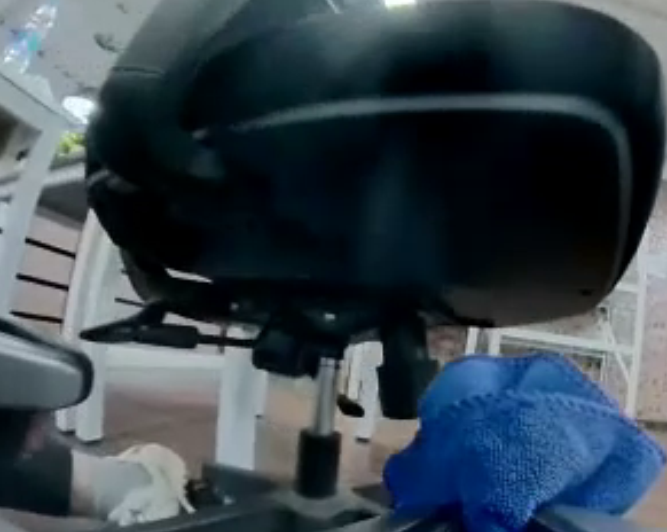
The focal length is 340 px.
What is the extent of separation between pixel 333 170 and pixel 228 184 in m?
0.073

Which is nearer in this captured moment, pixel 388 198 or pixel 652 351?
pixel 388 198

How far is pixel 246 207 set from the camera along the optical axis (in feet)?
0.812

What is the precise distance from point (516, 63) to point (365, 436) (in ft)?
4.376

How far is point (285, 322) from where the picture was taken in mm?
401

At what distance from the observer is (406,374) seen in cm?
33.8

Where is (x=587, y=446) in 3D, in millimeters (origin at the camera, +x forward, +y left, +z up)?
(78, -76, -57)

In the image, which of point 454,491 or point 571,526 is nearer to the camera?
point 571,526

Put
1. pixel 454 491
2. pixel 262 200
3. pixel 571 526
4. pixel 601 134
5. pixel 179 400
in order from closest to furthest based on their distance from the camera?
1. pixel 571 526
2. pixel 454 491
3. pixel 601 134
4. pixel 262 200
5. pixel 179 400

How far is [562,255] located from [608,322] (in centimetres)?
270.8

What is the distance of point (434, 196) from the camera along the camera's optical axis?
0.188m

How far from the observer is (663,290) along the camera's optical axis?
200.9 cm

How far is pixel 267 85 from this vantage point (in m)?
0.184

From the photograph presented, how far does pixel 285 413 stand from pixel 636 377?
6.731 ft

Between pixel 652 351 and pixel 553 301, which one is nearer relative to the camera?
pixel 553 301

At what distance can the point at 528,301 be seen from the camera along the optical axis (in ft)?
0.904

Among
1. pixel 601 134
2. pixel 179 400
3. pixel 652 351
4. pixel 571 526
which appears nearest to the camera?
pixel 571 526

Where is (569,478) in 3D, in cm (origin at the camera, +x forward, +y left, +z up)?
(7.4, -6.7, -6.5)

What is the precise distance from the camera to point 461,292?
0.278 m

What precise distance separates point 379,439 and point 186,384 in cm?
126.2

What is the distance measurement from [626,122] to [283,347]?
1.234ft

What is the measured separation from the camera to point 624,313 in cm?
202.6

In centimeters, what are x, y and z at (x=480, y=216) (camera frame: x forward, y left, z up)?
(18.9, -8.1, 3.1)
